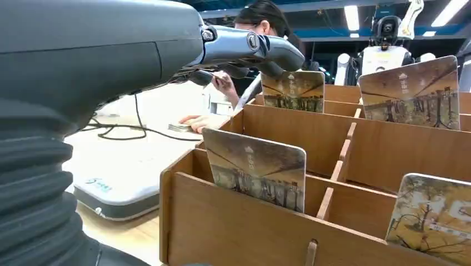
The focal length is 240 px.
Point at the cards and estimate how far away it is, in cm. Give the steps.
Location: (256, 168)
Edge pixels: (208, 158), (305, 181)
Size in pixels = √((305 - 208)² + (181 - 158)²) = 100 px
Actual size ≈ 5.4 cm
Distance from the camera = focal length × actual size / size in pixels = 240 × 5.4 / 100 = 13.0 cm
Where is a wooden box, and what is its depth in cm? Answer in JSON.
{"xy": [267, 233], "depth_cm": 12.7}
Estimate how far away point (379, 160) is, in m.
0.191
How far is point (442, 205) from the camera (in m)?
0.081
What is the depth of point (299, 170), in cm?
10.9
